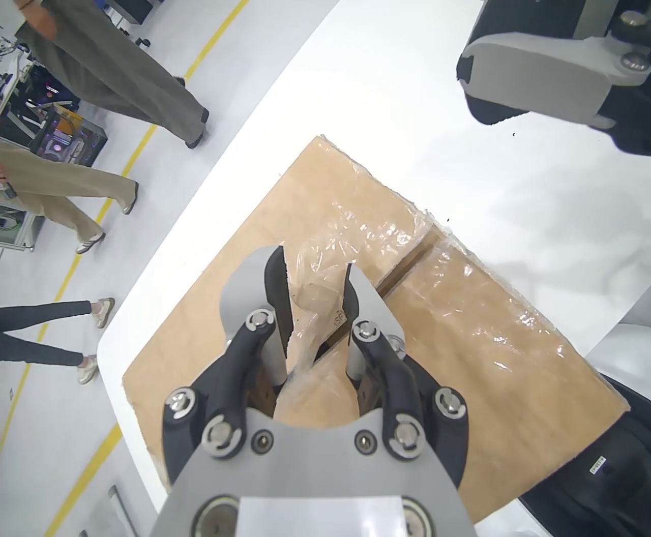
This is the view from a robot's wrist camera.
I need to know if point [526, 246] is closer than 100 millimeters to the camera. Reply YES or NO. NO.
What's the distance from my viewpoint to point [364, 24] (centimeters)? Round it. 38 centimeters.
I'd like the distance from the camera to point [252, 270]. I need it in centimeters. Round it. 11 centimeters.
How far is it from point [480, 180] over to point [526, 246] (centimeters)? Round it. 9 centimeters.
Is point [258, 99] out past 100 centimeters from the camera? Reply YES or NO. YES.
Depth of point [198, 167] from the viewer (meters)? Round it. 1.44 meters.
